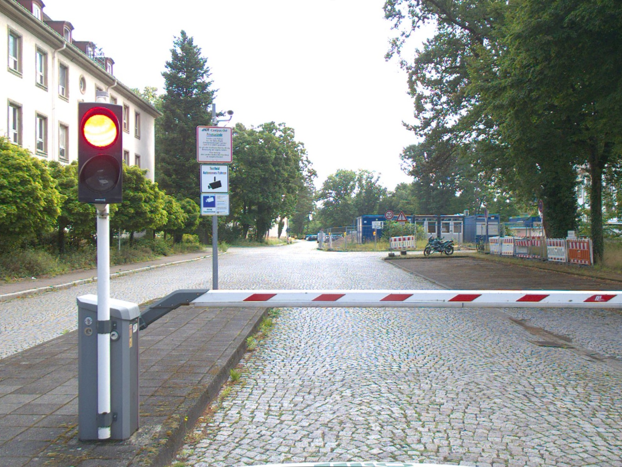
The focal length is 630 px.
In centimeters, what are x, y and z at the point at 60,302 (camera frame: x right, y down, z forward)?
(-596, 157, 1511)

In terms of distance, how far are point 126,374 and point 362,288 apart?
581 inches

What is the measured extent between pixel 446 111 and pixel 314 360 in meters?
33.7

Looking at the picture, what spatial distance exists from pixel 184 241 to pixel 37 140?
16464mm

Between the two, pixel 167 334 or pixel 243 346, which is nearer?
pixel 243 346

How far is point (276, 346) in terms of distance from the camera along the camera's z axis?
875 cm

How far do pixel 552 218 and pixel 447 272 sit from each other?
45.2 ft

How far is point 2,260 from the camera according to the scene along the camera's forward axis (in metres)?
21.9

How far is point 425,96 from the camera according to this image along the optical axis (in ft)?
140

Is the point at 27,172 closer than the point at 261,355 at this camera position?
No

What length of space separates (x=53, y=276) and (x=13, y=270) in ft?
7.41

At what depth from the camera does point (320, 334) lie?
9947 millimetres

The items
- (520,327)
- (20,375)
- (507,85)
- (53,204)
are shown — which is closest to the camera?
(20,375)

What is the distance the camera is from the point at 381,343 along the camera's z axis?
9262 millimetres

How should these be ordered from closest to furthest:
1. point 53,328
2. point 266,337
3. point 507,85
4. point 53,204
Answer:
point 266,337 → point 53,328 → point 507,85 → point 53,204

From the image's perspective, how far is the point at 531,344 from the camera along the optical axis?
31.5 ft

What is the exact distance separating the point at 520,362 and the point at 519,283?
42.4ft

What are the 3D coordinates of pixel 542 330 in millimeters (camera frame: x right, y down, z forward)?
(4311, 1712, 11569)

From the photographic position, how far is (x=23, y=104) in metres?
32.8

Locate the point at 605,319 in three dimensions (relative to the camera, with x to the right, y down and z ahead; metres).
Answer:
(5.81, 1.62, 12.22)

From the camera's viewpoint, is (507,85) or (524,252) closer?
(507,85)

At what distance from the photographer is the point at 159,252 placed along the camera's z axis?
43687mm

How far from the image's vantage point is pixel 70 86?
128 feet
